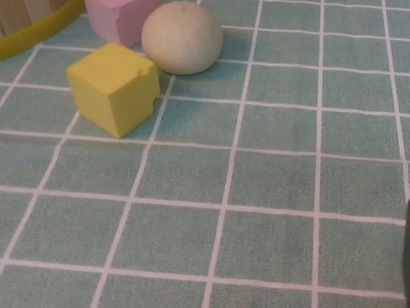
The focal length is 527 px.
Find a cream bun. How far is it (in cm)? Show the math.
Position in the image: (181, 38)
Endpoints: (141, 38), (223, 38)
Apparent size = 223 − 141 = 82 px
Physical size ≈ 5.2 cm
Depth = focal length × physical size / apparent size = 527 × 5.2 / 82 = 33.4 cm
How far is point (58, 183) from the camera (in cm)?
28.4
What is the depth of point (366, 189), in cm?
28.7
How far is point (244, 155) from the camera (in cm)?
30.2
